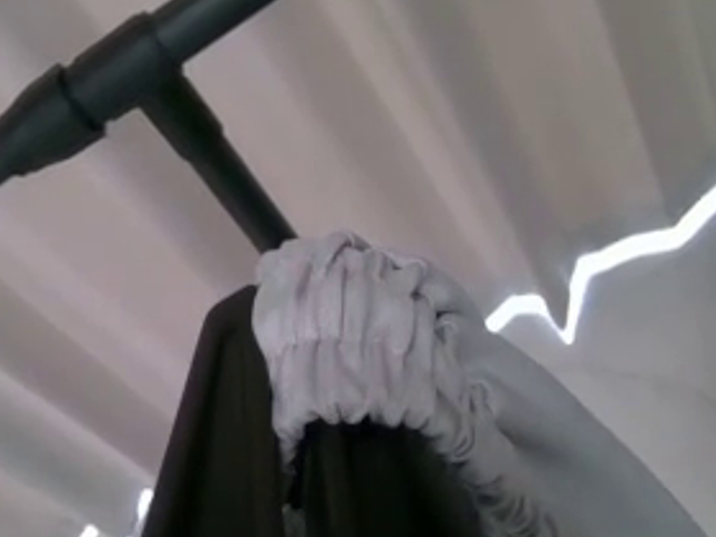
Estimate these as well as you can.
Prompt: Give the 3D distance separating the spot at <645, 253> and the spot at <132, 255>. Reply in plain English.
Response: A straight line from the spot at <645, 253> to the spot at <132, 255> would be 0.88 meters long.

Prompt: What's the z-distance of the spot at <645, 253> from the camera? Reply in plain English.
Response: The spot at <645, 253> sits 1.56 meters from the camera.

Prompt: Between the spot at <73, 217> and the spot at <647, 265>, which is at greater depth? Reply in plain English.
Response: Depth comparison of the spot at <73, 217> and the spot at <647, 265>: the farther is the spot at <647, 265>.

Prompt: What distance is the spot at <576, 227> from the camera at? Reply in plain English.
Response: The range from the camera to the spot at <576, 227> is 1.52 meters.

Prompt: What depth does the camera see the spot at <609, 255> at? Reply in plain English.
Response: In camera coordinates, the spot at <609, 255> has a depth of 1.56 meters.

